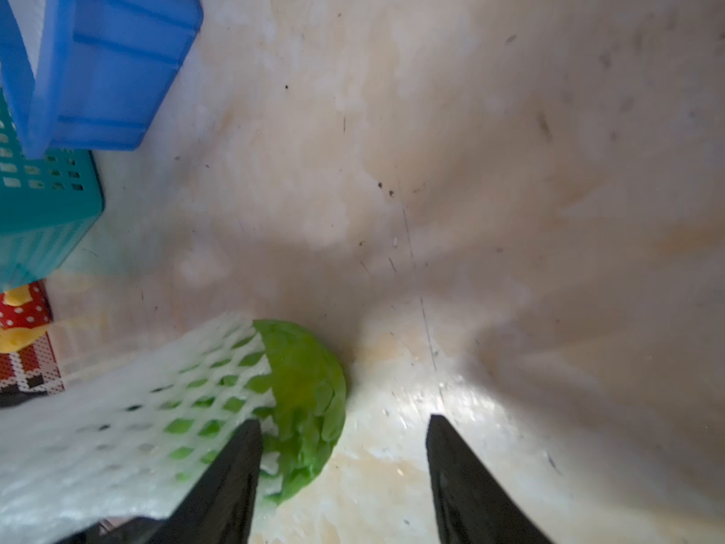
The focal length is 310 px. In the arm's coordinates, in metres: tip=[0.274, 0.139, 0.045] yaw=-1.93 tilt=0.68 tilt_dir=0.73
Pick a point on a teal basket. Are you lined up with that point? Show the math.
Teal basket: pixel (7, 211)
Going straight down, the gripper lands at: (397, 382)
Error right in the image: about -0.277 m
Error up in the image: about 0.065 m
Image right, in the arm's axes = (cos(yaw), sin(yaw)) = (cos(-1.93), sin(-1.93)) = (-0.352, -0.936)
Image up, in the arm's axes = (-sin(yaw), cos(yaw)) = (0.936, -0.352)
Move = error right * image right + error up * image up = -0.277 * (-0.352, -0.936) + 0.065 * (0.936, -0.352) = (0.158, 0.236) m
New position = tip + move = (0.274, 0.139) + (0.158, 0.236) = (0.432, 0.375) m
Length of the move = sqrt(0.158^2 + 0.236^2) = 0.284 m
Lined up (within 0.02 m)? 0.284 >= 0.02, so no
